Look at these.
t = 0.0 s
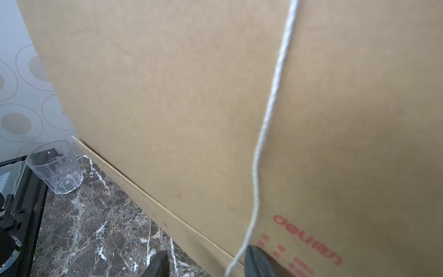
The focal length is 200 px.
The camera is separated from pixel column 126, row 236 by 0.352 m.
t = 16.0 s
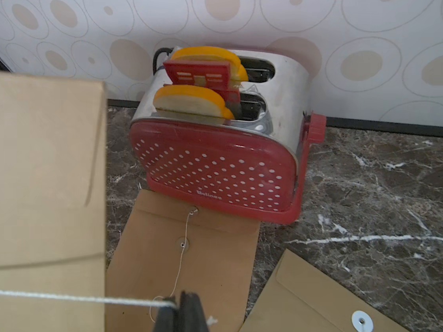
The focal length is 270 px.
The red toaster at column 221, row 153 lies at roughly 0.332 m from the camera.
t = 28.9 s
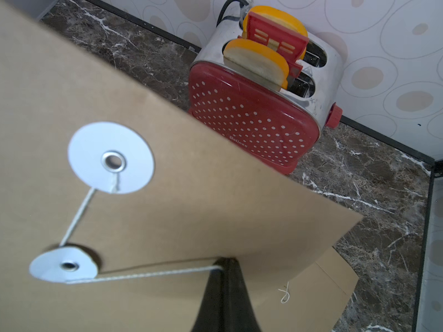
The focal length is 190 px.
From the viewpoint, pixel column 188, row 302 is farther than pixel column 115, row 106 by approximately 0.054 m.
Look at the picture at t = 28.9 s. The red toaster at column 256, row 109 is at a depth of 0.286 m.
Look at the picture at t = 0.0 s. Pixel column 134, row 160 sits 0.117 m from the camera.
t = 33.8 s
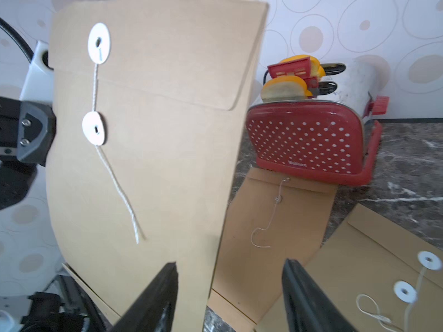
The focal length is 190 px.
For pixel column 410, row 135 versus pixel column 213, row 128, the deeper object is pixel column 410, row 135.
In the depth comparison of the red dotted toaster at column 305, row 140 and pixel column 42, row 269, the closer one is the red dotted toaster at column 305, row 140.
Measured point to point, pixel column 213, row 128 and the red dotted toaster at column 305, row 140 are 0.315 m apart.
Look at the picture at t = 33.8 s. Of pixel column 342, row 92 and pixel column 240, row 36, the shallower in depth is pixel column 240, row 36.
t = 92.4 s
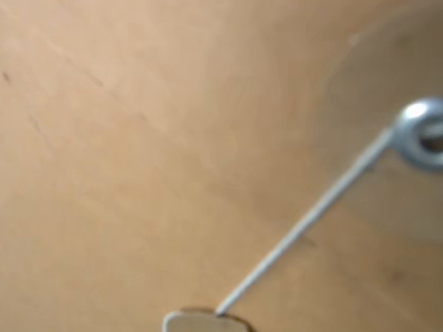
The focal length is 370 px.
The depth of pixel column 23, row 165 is 0.081 m.
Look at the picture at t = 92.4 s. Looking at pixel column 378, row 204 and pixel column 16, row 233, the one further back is pixel column 16, row 233.
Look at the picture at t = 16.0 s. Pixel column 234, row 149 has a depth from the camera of 0.325 m.
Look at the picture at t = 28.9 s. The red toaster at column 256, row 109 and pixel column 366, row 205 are 0.365 m apart.
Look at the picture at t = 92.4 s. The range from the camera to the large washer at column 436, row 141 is 0.046 m.
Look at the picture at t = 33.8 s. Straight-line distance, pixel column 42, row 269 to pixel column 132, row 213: 0.806 m.
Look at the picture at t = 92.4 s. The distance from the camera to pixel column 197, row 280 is 0.069 m.
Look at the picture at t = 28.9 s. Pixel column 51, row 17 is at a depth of 0.524 m.
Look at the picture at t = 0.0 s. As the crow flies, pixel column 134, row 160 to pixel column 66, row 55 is 0.066 m.
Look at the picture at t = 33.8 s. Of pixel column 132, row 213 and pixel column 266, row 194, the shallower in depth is pixel column 132, row 213.
